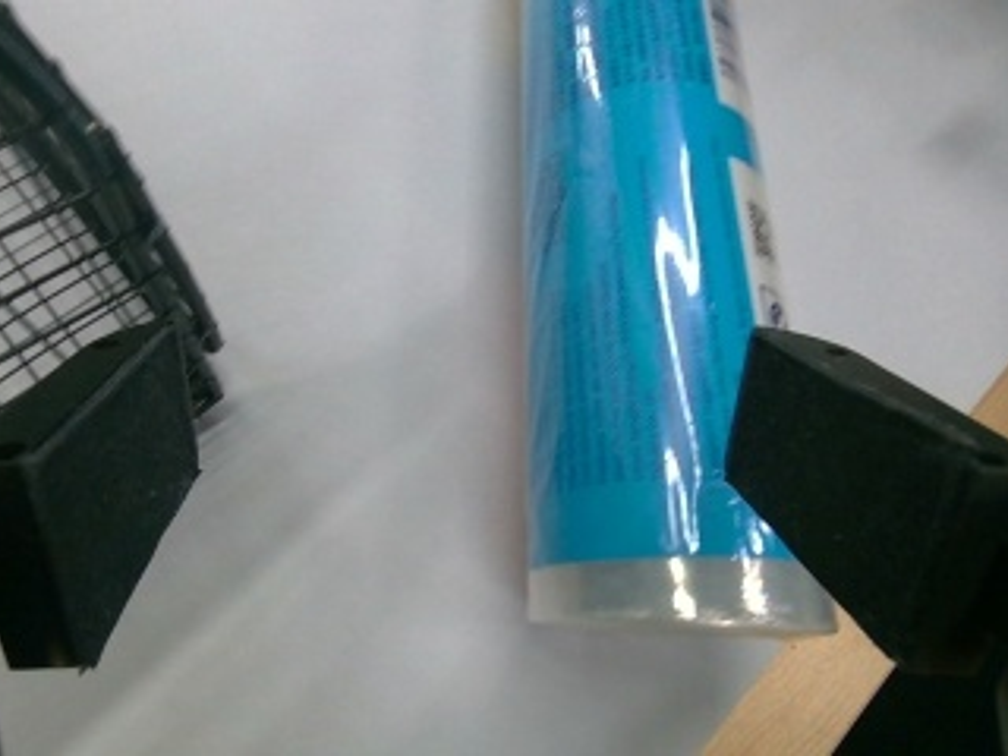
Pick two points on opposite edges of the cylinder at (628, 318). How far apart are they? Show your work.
Real size ≈ 5.4 cm
Edges: (532, 320), (787, 315)
Apparent size = √((787 − 532)² + (320 − 315)²) = 255 px
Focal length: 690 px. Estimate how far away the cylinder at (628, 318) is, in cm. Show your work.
Distance from the camera = focal length × real size / apparent size = 690 × 5.4 / 255 = 14.6 cm
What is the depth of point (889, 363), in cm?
20.5
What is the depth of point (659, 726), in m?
0.17
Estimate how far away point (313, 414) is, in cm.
18.5
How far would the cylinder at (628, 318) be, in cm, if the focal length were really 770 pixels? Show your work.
Distance from the camera = focal length × real size / apparent size = 770 × 5.4 / 255 = 16.3 cm
